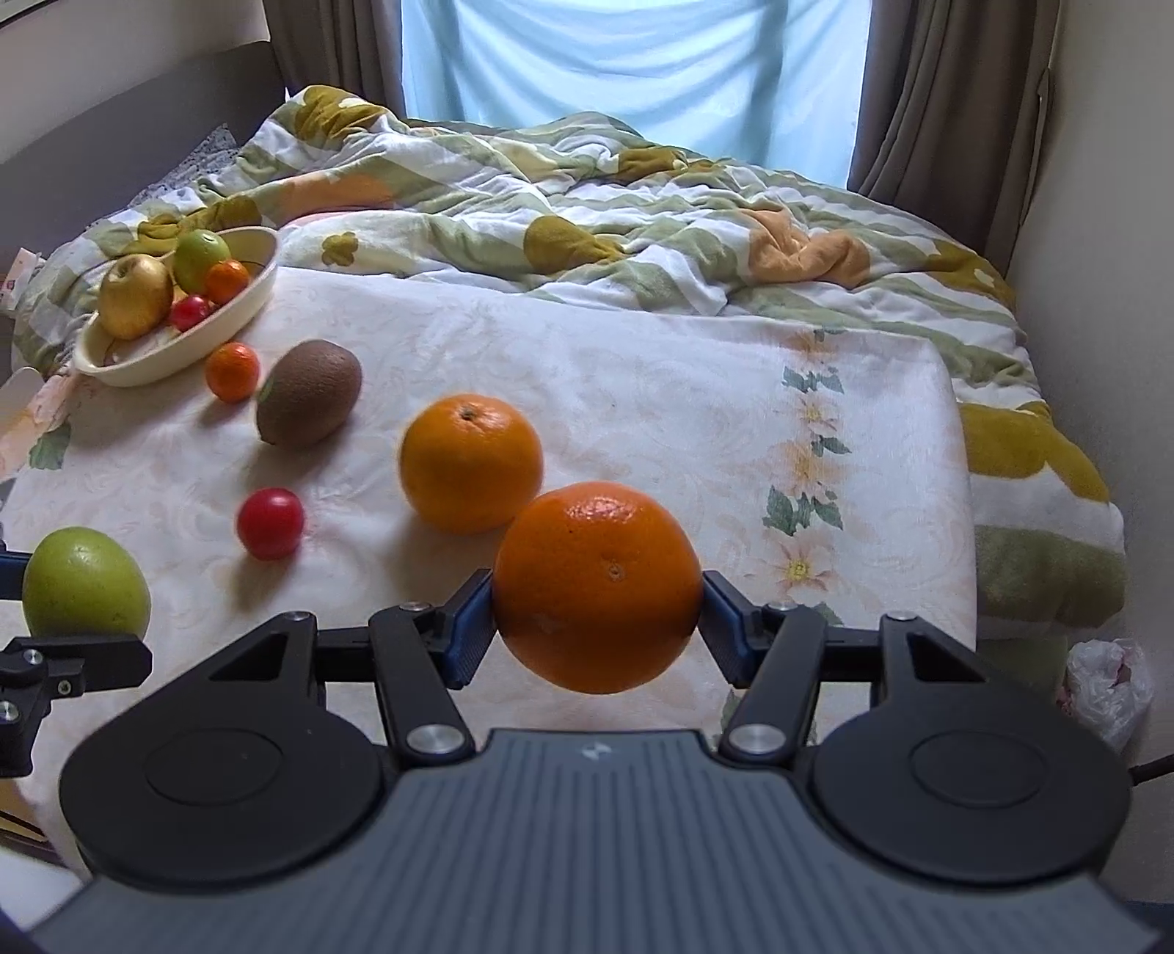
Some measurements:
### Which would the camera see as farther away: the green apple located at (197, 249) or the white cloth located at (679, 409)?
the green apple

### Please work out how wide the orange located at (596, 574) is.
around 4.8 cm

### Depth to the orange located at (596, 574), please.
around 11.6 cm

